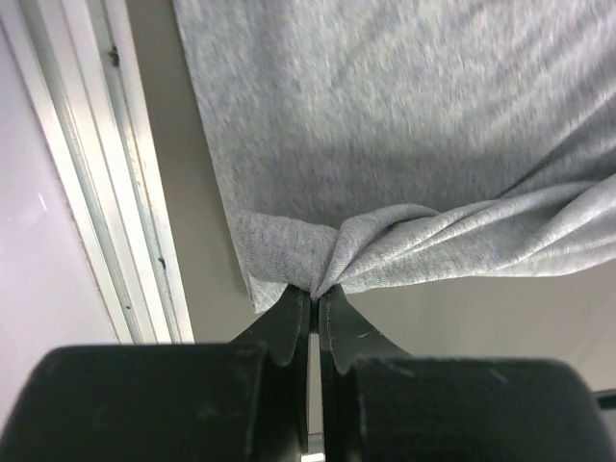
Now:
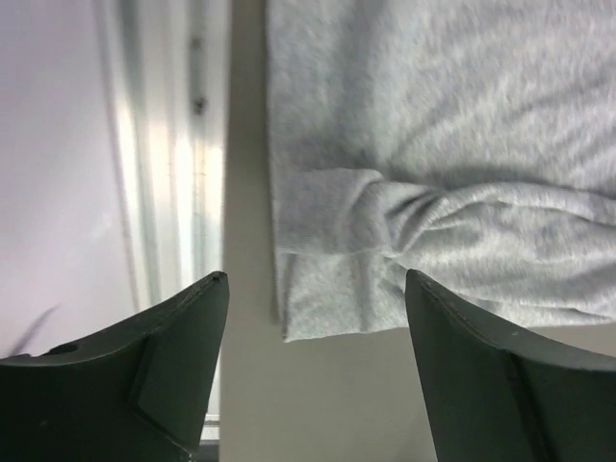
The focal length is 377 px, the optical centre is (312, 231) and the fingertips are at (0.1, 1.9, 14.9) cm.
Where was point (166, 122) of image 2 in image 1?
[88, 101]
